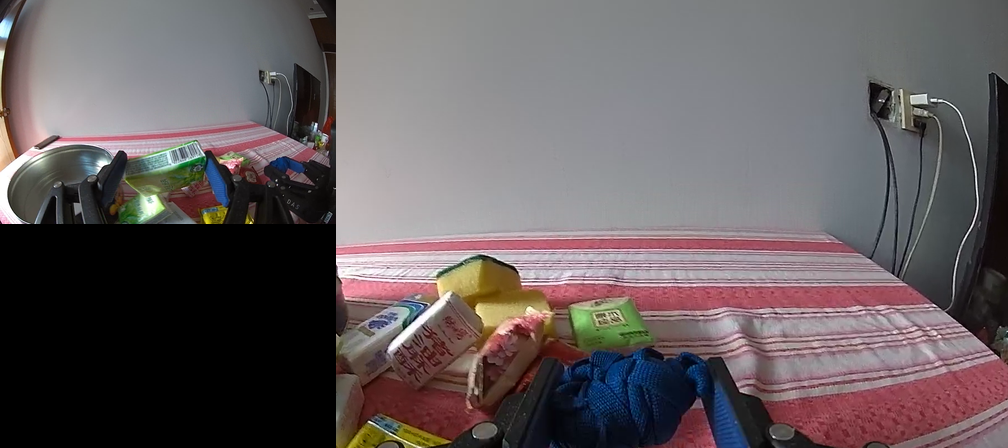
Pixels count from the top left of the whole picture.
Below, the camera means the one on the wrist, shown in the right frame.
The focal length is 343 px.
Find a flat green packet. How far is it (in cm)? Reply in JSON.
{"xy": [607, 322], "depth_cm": 22.2}
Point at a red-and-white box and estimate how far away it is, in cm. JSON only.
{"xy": [435, 339], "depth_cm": 18.0}
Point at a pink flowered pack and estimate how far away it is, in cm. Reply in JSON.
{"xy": [507, 355], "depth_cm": 16.3}
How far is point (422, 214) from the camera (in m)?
0.535
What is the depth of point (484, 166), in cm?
50.7
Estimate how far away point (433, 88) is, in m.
0.447
